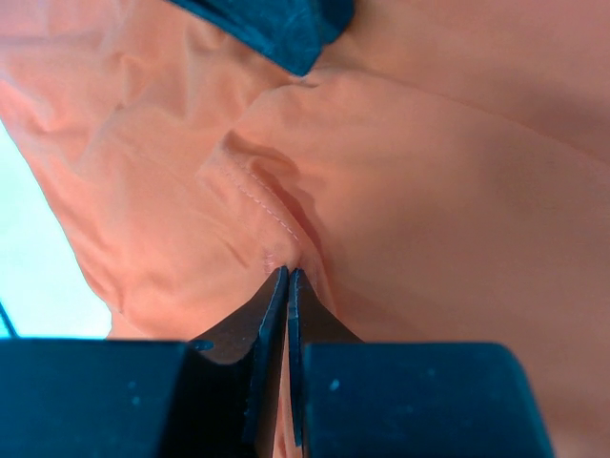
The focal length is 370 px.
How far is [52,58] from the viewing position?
22.6 cm

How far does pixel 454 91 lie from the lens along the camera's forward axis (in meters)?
0.12

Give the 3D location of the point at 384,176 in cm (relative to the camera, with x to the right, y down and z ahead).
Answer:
(2.9, -2.2, 13.8)

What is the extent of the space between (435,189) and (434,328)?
0.173 feet

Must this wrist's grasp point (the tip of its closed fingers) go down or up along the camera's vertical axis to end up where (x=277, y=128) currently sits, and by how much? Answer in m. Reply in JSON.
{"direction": "up", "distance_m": 0.059}

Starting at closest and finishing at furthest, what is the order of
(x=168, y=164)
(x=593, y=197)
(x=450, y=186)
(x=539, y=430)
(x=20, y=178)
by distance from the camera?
(x=539, y=430) < (x=593, y=197) < (x=450, y=186) < (x=168, y=164) < (x=20, y=178)

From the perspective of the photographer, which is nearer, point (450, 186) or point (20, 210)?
point (450, 186)

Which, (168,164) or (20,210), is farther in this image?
(20,210)

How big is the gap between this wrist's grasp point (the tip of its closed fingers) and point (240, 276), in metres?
0.05

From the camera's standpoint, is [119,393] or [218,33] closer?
[119,393]

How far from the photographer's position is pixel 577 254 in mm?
110

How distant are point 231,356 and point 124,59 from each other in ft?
0.62

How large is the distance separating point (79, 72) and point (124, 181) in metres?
0.07

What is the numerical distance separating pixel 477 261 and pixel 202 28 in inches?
5.87

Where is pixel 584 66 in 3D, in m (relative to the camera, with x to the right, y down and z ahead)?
(0.077, -0.046, 0.102)

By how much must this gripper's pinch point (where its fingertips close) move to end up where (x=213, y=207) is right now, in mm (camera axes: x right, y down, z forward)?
(-40, -30, 40)

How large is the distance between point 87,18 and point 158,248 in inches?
5.27

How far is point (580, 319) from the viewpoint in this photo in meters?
0.11

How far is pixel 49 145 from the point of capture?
0.25 meters

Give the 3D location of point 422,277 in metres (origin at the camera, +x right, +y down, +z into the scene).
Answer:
(0.043, 0.016, 0.137)

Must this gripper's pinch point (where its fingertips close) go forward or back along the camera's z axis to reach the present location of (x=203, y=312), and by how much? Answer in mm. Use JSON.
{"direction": "forward", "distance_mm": 59}

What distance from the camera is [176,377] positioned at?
41 millimetres

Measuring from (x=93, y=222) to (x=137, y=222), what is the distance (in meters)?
0.05

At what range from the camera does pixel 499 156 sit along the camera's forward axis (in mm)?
116

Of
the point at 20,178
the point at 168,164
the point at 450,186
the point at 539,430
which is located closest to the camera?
the point at 539,430

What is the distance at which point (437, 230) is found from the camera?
13.2 centimetres

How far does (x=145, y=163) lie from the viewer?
0.674 ft
